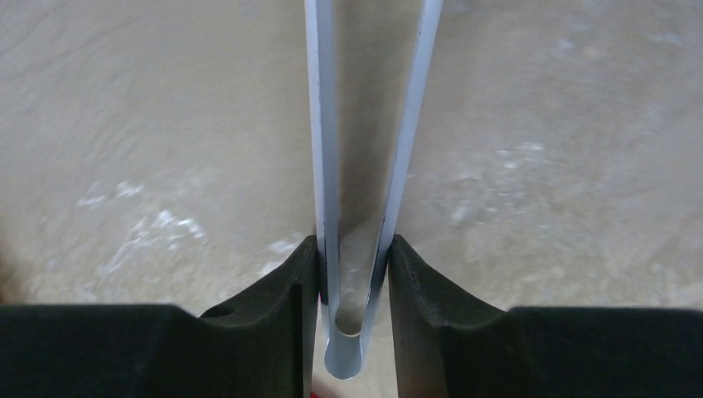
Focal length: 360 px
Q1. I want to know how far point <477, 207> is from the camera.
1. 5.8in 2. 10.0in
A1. 1.

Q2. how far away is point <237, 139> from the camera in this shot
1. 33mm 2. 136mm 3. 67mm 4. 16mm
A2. 2.

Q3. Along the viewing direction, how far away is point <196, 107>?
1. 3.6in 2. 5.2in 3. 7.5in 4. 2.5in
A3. 2.

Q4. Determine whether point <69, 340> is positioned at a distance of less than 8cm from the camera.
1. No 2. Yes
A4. 2.

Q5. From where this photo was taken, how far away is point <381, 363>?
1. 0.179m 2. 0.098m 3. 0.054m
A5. 1.

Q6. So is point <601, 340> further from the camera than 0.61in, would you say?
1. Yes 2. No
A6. 1.

